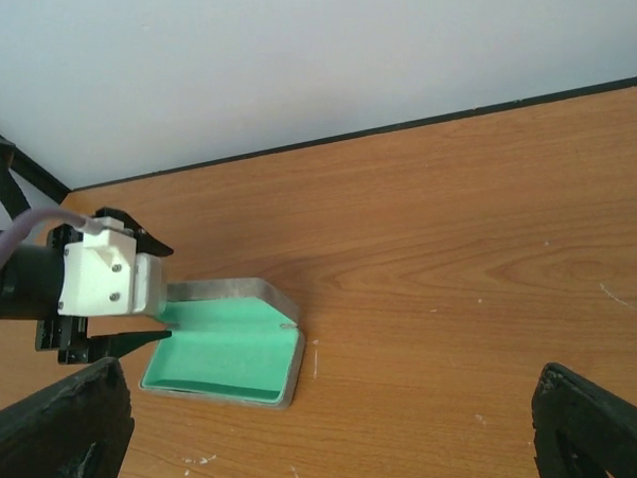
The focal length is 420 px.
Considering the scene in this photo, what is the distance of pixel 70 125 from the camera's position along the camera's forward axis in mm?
667

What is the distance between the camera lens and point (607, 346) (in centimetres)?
25.7

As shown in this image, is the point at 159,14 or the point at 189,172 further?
the point at 189,172

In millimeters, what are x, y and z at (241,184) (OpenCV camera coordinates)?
(-102, -71, 548)

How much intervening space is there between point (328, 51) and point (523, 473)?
0.42 m

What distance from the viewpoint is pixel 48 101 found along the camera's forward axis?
63.3cm

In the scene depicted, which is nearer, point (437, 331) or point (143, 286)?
point (143, 286)

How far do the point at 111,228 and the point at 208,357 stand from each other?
0.502ft

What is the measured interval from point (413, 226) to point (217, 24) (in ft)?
1.02

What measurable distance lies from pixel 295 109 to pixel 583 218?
351mm

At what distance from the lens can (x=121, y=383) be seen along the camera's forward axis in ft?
0.31

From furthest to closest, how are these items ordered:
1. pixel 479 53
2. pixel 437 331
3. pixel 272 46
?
pixel 272 46, pixel 479 53, pixel 437 331

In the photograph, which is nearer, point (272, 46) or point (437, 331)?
point (437, 331)

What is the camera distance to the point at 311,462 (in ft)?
0.97

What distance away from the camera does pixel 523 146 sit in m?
0.38

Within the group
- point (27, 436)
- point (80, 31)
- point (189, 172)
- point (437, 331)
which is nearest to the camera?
point (27, 436)

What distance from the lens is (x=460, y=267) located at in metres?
0.34

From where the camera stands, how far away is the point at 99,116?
630 millimetres

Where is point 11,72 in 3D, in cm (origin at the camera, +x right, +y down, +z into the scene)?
(-44.7, -24.2, 60.1)

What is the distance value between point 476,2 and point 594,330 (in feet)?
0.99

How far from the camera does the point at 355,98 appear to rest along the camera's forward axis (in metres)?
0.49

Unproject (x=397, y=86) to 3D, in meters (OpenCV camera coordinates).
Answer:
(0.090, -0.173, 0.467)

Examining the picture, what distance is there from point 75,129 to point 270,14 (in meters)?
0.42
